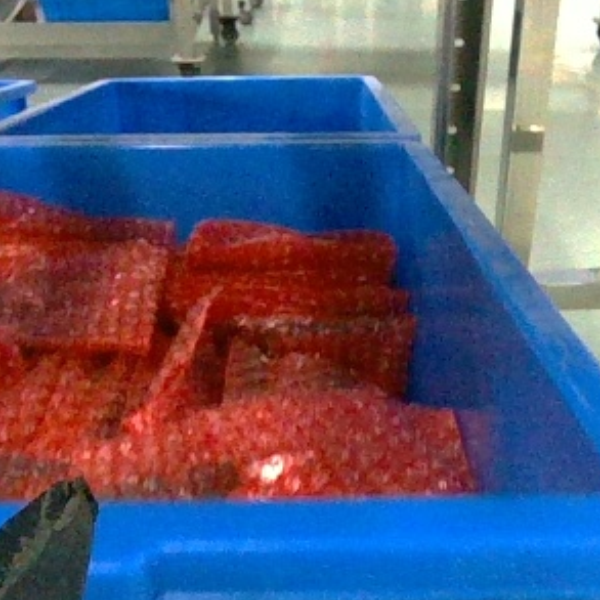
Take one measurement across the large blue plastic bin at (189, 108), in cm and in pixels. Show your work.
True size ≈ 34.7 cm
Edge pixels: (27, 111), (397, 106)
Apparent size = √((397 − 27)² + (111 − 106)²) = 370 px
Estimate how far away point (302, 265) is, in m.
0.526
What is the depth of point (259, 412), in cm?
34.3
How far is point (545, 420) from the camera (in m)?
0.237
